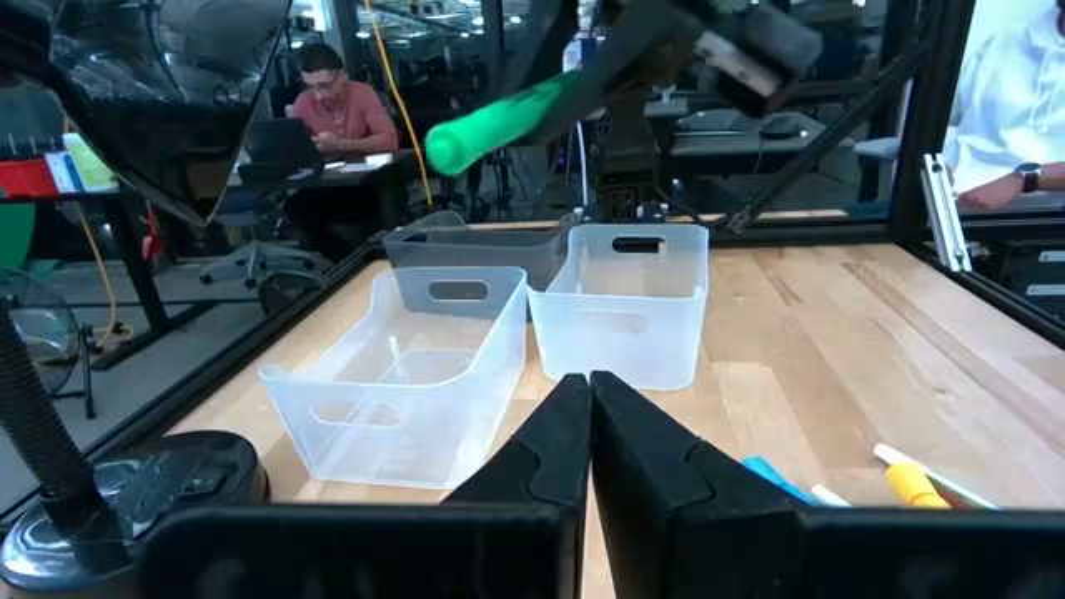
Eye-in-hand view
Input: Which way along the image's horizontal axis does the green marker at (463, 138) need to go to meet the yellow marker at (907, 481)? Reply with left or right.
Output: right
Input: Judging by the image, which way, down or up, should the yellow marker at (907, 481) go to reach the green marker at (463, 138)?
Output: up
